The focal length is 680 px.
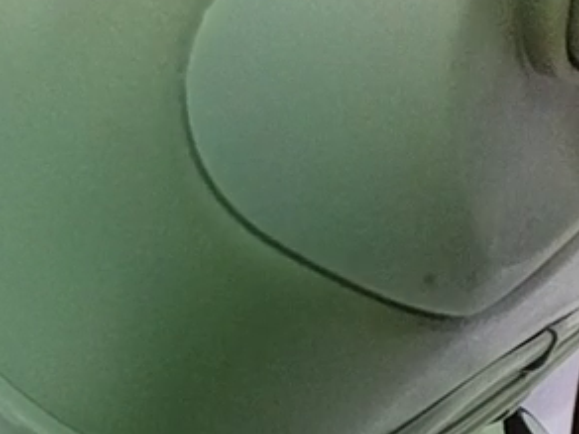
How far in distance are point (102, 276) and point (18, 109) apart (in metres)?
0.019

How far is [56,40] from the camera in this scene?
62mm

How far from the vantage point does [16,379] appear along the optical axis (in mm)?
64

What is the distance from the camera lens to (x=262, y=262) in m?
0.061

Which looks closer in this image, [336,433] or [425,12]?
[425,12]

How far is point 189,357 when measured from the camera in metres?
0.063

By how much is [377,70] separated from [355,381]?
0.034 metres

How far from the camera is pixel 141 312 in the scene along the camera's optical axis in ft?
0.202

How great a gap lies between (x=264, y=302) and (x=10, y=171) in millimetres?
29

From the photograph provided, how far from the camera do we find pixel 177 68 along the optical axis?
0.193 ft

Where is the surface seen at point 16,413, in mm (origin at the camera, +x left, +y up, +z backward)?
(27, -20, -63)

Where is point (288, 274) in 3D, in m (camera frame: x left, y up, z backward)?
(0.000, -0.005, -0.062)

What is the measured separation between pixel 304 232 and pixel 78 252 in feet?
0.070

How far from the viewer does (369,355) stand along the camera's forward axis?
0.071 metres

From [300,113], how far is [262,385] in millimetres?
28

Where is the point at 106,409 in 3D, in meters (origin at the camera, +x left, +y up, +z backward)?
(0.018, -0.019, -0.064)

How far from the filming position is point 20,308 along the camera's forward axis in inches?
2.53

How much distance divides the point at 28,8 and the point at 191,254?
0.031m

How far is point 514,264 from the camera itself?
0.252 ft
